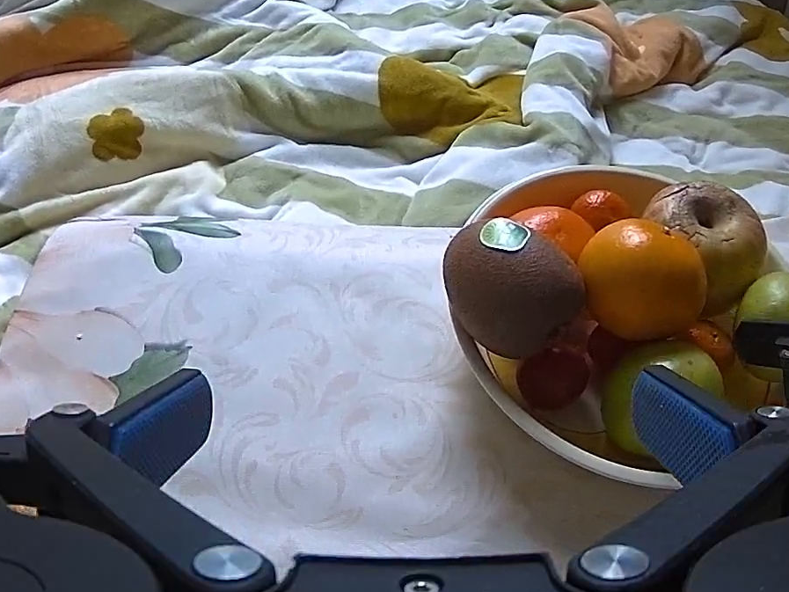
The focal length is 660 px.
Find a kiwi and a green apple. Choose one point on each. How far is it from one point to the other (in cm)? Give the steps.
Kiwi: pixel (510, 295), depth ≈ 26.0 cm
Green apple: pixel (613, 410), depth ≈ 25.8 cm
Gap in the image plane ≈ 6.6 cm
Depth gap = 26.0 − 25.8 = 0.2 cm
Straight-line distance = √(gap in the image plane² + depth gap²) = √(6.6² + 0.2²) = 6.6 cm
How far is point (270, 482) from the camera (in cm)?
25.6
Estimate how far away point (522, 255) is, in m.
0.263
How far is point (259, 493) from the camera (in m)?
0.251
